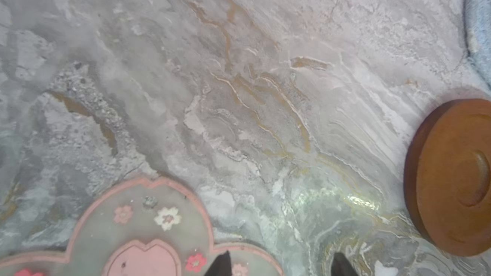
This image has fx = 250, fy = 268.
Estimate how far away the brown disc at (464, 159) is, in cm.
17.1
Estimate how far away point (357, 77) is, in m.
0.165
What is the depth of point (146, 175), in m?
0.129
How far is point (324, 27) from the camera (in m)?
0.156
